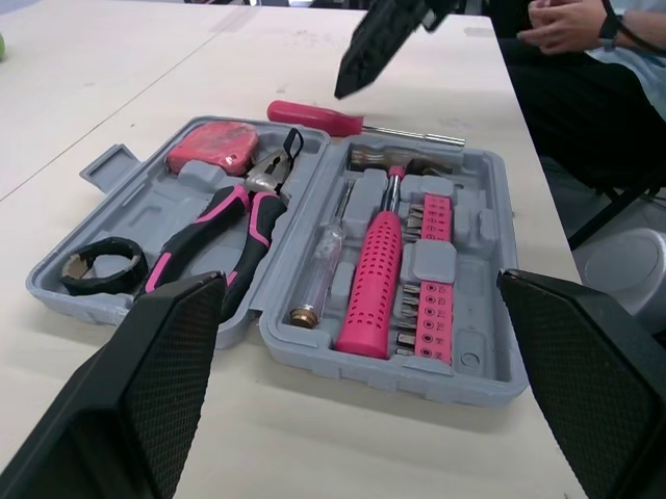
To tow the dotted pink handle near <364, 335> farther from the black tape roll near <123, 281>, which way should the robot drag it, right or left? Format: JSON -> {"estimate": "right"}
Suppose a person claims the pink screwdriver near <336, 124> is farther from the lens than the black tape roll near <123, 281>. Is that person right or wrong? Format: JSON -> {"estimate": "right"}
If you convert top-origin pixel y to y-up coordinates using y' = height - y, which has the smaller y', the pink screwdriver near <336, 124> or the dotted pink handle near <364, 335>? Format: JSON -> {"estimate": "the dotted pink handle"}
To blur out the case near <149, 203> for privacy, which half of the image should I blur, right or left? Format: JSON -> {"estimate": "left"}
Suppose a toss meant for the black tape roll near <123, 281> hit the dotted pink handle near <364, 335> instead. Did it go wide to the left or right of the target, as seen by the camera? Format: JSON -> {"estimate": "right"}
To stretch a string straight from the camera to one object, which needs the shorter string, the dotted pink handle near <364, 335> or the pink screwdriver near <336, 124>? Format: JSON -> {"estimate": "the dotted pink handle"}
